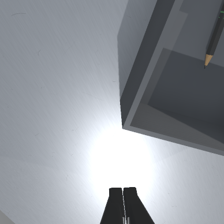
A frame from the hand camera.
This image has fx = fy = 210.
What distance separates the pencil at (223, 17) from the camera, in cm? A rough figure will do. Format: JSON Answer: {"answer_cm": 24}
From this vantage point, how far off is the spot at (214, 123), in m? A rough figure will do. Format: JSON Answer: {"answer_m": 0.31}
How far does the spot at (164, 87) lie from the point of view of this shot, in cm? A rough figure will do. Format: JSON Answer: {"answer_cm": 28}
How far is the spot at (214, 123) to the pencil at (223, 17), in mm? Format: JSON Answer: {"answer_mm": 141}
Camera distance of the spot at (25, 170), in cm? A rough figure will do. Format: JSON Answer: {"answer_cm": 36}
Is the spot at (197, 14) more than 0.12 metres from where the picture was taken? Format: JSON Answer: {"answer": true}
